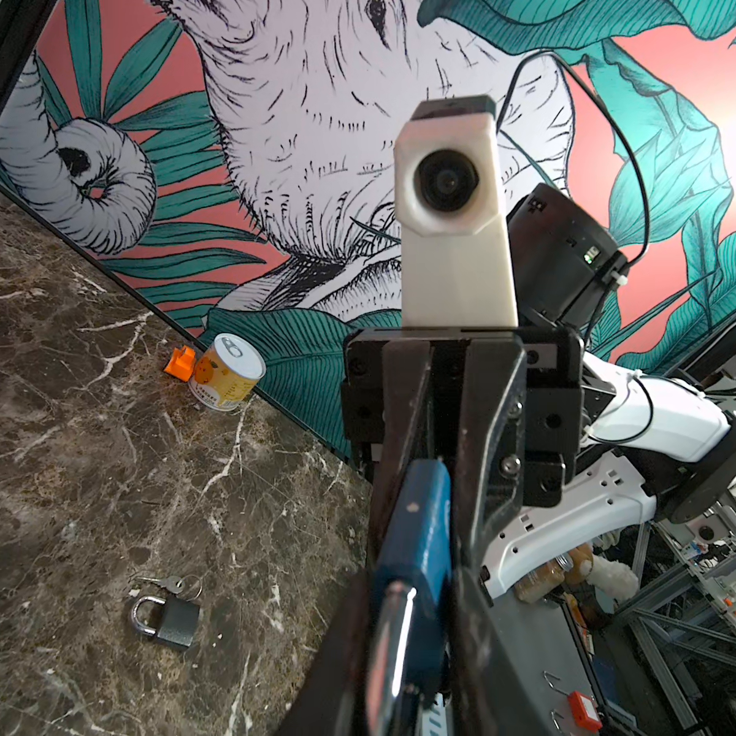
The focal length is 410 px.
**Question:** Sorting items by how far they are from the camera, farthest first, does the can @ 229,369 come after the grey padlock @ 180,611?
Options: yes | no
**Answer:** no

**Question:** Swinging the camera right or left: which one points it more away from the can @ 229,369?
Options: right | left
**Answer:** right

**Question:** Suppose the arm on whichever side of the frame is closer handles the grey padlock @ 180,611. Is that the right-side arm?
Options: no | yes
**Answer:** no

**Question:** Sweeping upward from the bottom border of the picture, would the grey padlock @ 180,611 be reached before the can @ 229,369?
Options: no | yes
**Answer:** yes

